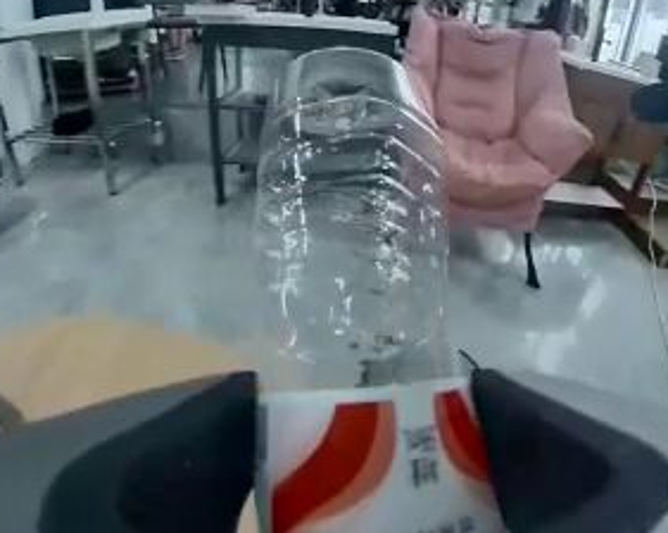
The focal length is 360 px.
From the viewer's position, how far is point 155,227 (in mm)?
1363

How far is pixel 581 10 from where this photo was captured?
3.710m

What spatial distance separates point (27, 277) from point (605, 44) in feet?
21.693

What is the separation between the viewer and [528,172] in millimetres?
961

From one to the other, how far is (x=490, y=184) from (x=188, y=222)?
1.132 meters

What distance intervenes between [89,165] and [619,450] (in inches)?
88.64

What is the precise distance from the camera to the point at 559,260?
133.9 centimetres

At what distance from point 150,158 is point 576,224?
7.443 feet

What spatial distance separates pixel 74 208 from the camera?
1.417 metres

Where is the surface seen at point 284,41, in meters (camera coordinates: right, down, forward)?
(-0.182, -0.758, 1.067)

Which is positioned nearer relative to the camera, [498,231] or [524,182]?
[524,182]

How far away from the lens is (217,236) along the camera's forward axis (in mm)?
1346

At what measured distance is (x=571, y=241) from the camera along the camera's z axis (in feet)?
4.735

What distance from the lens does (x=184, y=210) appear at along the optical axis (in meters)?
1.467

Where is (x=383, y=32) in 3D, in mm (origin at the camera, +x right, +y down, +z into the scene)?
(159, -767, 1013)

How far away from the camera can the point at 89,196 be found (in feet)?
4.912

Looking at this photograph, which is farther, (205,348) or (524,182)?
(524,182)

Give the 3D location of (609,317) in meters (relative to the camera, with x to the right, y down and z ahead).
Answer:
(0.972, 0.219, 1.094)

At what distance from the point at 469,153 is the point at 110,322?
1126 mm

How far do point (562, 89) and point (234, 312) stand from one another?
53.79 inches

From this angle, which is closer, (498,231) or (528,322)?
(528,322)

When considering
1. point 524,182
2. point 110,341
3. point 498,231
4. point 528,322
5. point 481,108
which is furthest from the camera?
point 498,231

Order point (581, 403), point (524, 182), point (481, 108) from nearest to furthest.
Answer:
point (581, 403) → point (524, 182) → point (481, 108)
